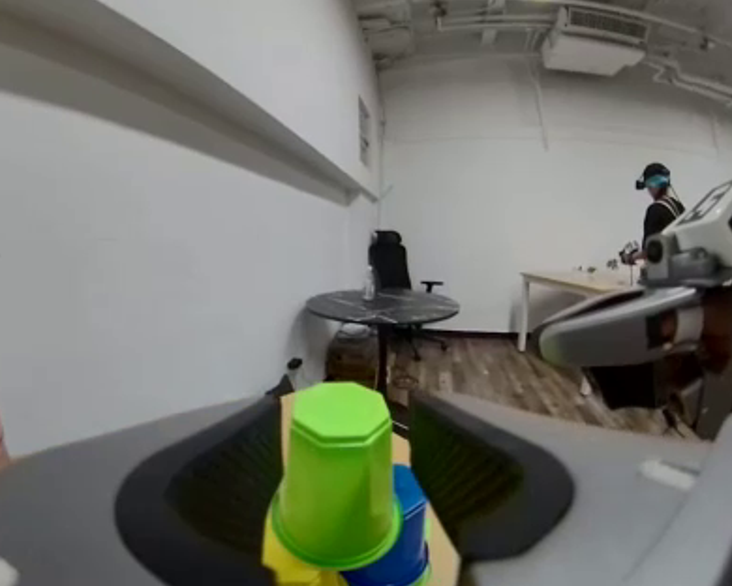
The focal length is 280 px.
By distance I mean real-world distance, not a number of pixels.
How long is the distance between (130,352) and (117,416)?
16.1 cm

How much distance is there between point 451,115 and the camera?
2553 millimetres

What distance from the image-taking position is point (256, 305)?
108.9 cm

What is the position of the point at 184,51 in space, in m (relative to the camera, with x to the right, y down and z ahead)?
(-0.398, -0.536, 0.416)

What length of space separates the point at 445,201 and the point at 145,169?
2.663m

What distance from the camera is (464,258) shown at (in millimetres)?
2799

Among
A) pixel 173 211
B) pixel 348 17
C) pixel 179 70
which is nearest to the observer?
pixel 179 70

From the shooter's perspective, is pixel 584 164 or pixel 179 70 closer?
pixel 179 70

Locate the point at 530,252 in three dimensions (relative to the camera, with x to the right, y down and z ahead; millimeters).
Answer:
(1651, -372, 2633)

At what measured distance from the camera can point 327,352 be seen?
194.0 centimetres

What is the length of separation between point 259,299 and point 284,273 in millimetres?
235

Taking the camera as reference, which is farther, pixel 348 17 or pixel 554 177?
pixel 554 177

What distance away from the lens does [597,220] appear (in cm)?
241.1

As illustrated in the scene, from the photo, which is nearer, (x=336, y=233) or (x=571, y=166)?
(x=336, y=233)

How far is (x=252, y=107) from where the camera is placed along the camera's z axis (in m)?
0.733

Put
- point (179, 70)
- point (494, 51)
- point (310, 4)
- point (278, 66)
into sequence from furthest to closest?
point (494, 51), point (310, 4), point (278, 66), point (179, 70)

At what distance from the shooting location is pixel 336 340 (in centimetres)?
202.7

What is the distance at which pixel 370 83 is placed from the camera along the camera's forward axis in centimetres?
229.5

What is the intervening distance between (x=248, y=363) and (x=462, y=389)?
149.2 cm

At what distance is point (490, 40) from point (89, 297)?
367.2 centimetres

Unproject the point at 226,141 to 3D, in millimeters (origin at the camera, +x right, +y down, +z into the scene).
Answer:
(-481, -521, 816)

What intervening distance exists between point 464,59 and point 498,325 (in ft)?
9.442

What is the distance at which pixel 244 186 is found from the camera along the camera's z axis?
0.952 metres
